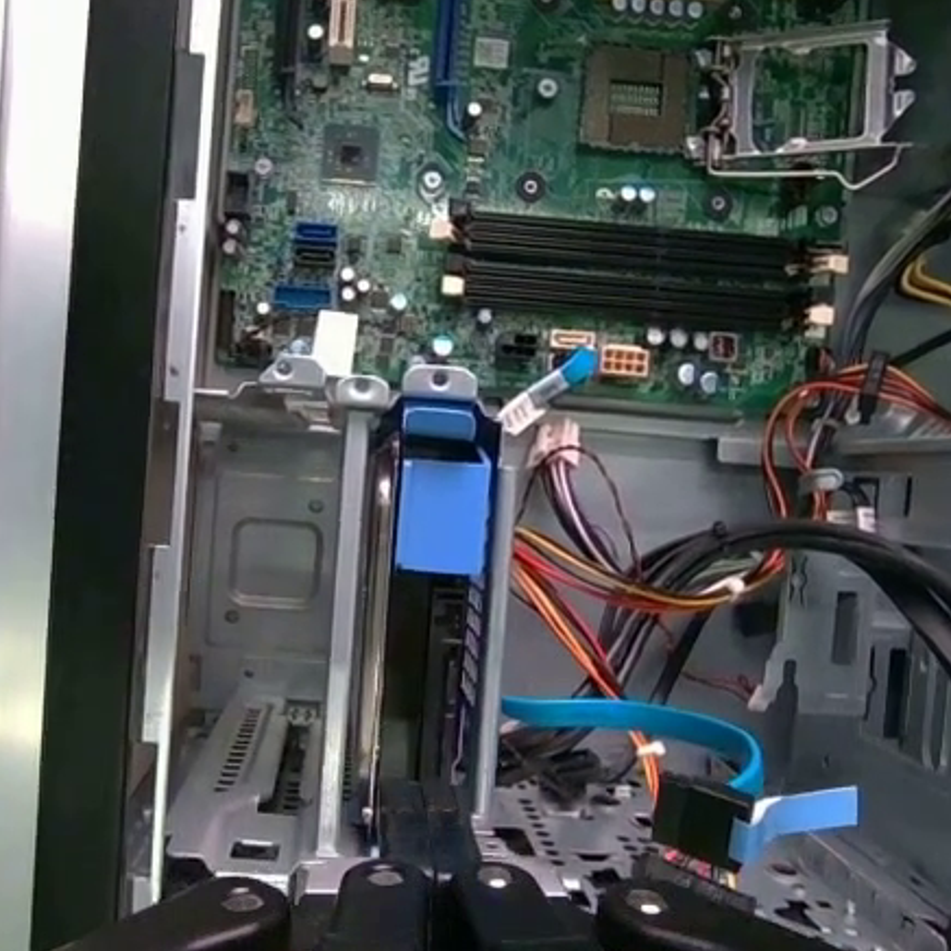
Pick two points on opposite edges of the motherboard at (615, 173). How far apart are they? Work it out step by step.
True size ≈ 24.3 cm
Opposite edges: (228, 142), (846, 193)
Apparent size = √((846 − 228)² + (193 − 142)²) = 620 px
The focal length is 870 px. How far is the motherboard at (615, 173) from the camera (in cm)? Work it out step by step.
Depth = focal length × true size / apparent size = 870 × 24.3 / 620 = 34.1 cm
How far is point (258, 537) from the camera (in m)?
0.354
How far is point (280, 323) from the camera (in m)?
0.336
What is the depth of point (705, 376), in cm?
33.2
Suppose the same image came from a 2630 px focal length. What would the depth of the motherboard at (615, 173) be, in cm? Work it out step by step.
Depth = focal length × true size / apparent size = 2630 × 24.3 / 620 = 103.1 cm
